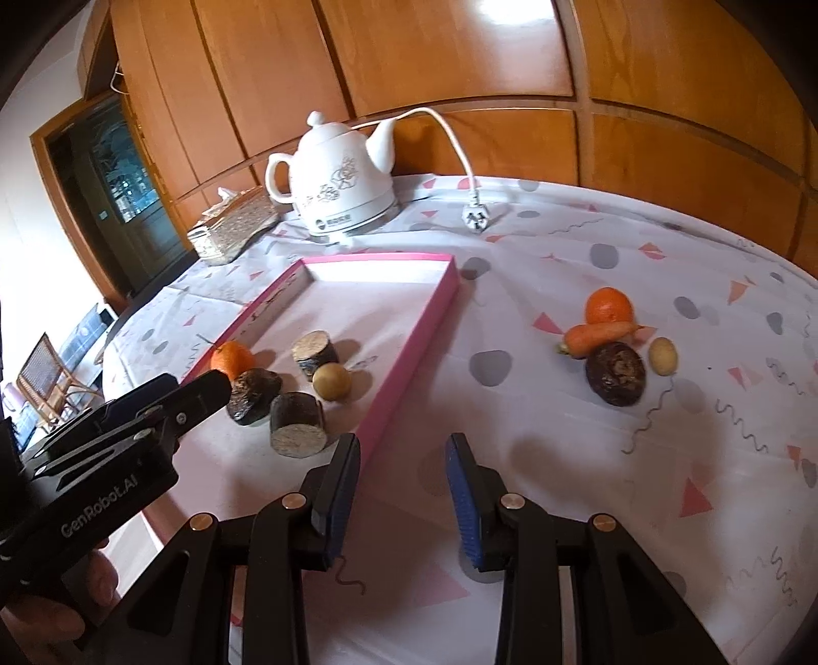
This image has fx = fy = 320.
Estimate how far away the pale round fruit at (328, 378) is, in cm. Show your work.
True size ≈ 2.6 cm
Edges: (318, 368), (345, 395)
Size in pixels = √((345 - 318)² + (395 - 368)²) = 38 px
Depth = focal length × true size / size in pixels = 320 × 2.6 / 38 = 21.9 cm
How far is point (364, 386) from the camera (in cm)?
21.7
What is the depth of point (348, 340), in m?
0.255
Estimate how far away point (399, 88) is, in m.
0.361
